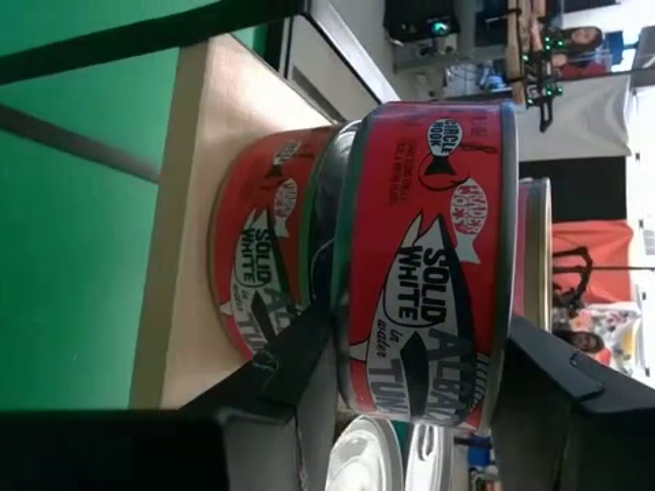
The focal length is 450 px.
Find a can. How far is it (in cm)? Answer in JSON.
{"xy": [429, 220], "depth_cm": 8.2}
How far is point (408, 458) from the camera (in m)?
0.179
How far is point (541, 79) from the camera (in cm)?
331.3
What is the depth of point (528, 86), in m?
3.407
